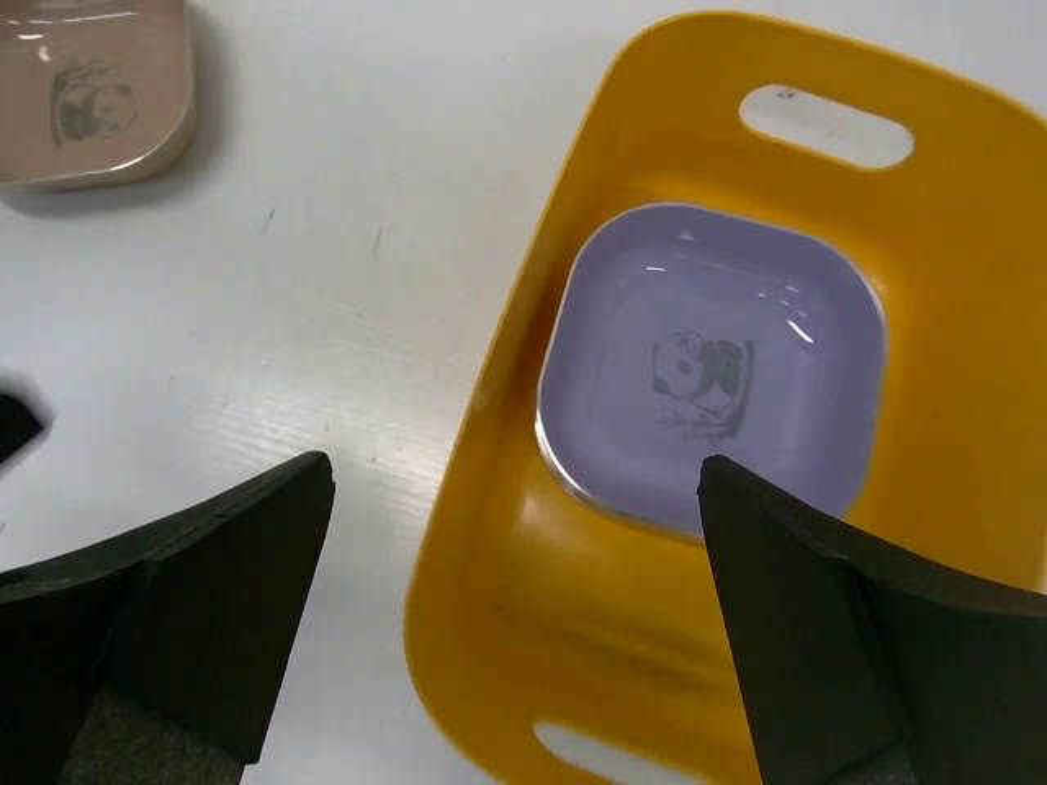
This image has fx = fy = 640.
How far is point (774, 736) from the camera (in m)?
0.10
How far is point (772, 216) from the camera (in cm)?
36.4
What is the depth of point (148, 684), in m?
0.08
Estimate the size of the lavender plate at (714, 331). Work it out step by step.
True size ≈ 14.4 cm
Opposite edges: (554, 337), (876, 415)
Size in pixels = sqrt((876 - 554)^2 + (415 - 337)^2) = 331 px
